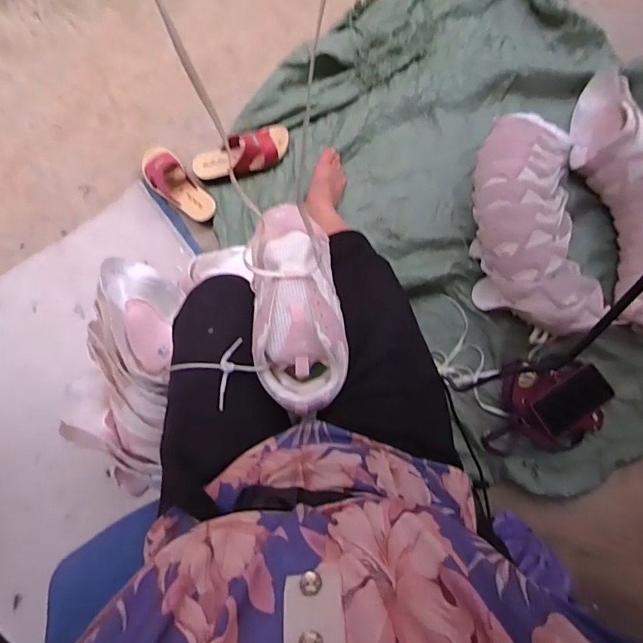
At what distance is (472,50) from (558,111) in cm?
25.7

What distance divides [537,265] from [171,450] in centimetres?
71.9

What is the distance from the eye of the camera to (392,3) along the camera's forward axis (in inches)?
39.95

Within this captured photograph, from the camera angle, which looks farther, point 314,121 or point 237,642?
point 314,121

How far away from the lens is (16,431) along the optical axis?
88.6cm

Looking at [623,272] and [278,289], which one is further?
[623,272]

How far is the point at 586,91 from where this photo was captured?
3.170 feet

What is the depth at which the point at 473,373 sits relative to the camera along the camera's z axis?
874mm

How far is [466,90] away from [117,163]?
85.0cm

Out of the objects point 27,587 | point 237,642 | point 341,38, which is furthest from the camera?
point 341,38

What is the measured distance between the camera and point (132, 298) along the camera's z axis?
0.679 m

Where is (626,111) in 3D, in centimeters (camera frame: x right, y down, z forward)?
(62.5, -43.2, 83.6)

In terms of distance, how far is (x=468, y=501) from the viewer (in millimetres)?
491

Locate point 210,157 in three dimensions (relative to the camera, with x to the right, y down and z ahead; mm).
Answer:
(-254, -378, 954)

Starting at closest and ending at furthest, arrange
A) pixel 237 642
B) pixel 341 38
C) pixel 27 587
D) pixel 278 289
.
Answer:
pixel 237 642, pixel 278 289, pixel 27 587, pixel 341 38

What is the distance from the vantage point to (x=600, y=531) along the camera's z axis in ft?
2.730

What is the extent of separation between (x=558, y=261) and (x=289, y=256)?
22.57 inches

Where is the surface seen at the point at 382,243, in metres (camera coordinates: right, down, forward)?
(0.133, -0.173, 0.910)

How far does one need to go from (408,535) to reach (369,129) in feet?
3.034

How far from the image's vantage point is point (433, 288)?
88.8 cm

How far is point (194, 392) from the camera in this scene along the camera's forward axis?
54.2 cm

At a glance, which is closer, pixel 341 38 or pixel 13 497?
pixel 13 497

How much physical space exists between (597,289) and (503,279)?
0.167 metres
